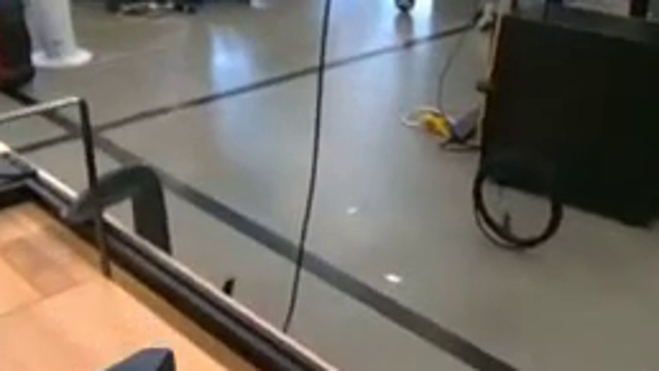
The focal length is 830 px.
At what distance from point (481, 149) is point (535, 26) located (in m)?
0.443

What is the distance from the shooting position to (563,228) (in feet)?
8.295

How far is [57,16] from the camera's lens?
11.972 ft

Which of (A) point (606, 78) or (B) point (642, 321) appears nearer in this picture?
(B) point (642, 321)

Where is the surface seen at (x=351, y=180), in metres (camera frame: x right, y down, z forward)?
(0.076, -0.013, 2.801)

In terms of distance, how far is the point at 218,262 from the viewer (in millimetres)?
2323

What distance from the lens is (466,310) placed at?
83.99 inches

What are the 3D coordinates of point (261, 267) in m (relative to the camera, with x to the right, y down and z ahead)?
(-0.186, 0.231, 2.312)

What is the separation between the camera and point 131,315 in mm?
547

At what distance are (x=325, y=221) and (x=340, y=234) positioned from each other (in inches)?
3.45

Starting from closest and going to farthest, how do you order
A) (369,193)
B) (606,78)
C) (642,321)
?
(642,321)
(606,78)
(369,193)

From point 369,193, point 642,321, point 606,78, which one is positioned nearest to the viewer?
point 642,321

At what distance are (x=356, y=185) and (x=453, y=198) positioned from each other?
0.324 m

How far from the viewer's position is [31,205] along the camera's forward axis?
0.776m

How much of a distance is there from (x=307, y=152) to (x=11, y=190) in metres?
2.225

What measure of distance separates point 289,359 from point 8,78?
3325 mm

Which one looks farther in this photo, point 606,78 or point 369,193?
point 369,193

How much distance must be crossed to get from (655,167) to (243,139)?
4.722 feet

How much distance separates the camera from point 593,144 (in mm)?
2590

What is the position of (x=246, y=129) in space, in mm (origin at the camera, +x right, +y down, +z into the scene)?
(-310, -208, 3164)

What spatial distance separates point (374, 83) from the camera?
3.631m

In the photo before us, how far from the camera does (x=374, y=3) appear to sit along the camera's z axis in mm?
4663
